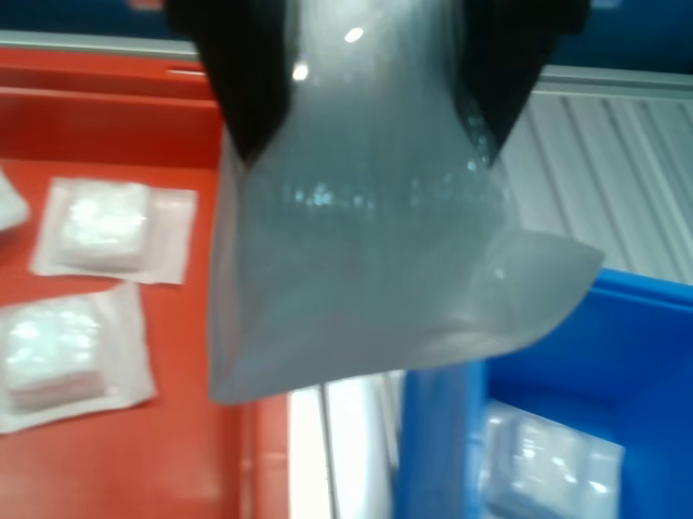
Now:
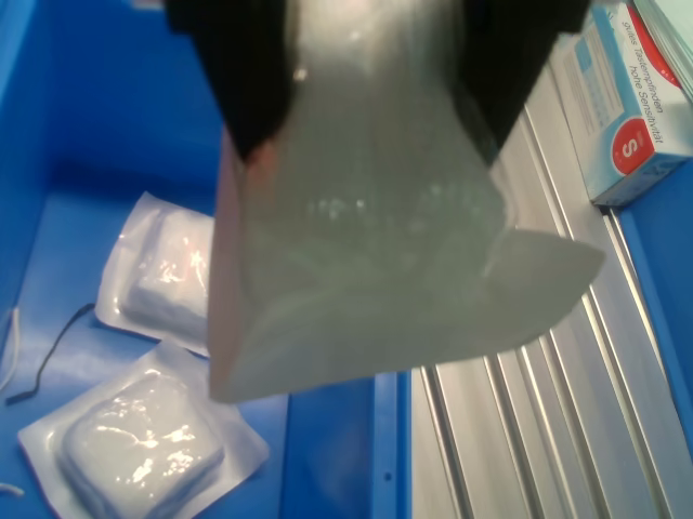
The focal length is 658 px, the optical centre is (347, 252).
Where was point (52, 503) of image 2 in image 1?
out of view
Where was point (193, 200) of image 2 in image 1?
[523, 400]
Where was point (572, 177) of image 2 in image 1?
out of view
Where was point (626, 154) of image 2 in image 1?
out of view
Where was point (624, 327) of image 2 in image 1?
out of view
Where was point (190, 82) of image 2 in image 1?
[563, 325]
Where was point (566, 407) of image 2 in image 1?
out of view
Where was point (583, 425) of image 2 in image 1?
out of view
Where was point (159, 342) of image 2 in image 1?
out of view
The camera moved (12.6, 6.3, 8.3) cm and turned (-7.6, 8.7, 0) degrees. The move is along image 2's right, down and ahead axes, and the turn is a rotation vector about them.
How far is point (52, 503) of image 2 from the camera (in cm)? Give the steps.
In image 1: out of view, so can't triangulate
Depth ≈ 26.4 cm
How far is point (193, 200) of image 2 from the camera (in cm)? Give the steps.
In image 1: (523, 400)
Lens distortion: small
Corrected for the turn = (523, 400) rotated by (7.6, -8.7, 0) degrees = (417, 307)
Parallax in x = 417 - 193 = 224 px
Pixels from centre = 417 - 347 = 70 px
Depth = (focal length * move right - pixels from centre * move ahead) / parallax = (658 * 12.6 - 70 * 8.3) / 224 = (8290.8 - 581) / 224 = 7709.8 / 224 = 34.4 cm
